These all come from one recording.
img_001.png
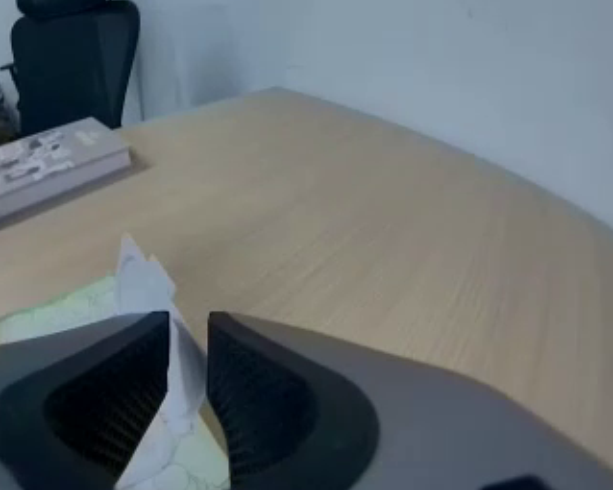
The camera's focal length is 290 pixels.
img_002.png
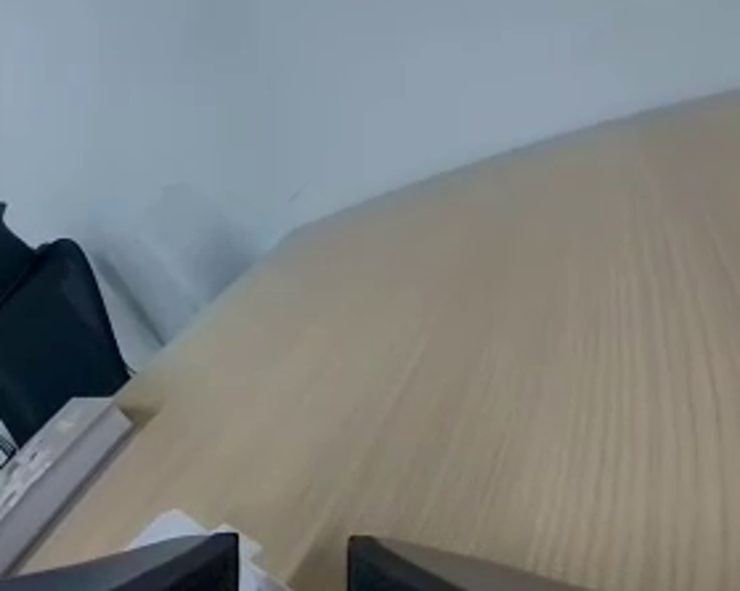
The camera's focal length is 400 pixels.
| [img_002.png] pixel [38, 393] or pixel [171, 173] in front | pixel [38, 393] |
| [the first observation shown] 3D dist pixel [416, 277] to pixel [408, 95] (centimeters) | 46.0 |
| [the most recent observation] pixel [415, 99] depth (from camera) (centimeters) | 59.3 |
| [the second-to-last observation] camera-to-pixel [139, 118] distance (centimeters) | 138.3 |
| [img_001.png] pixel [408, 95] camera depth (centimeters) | 60.2 |
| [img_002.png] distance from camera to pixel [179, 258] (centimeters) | 108.9 |
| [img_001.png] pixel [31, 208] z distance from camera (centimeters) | 25.5 |
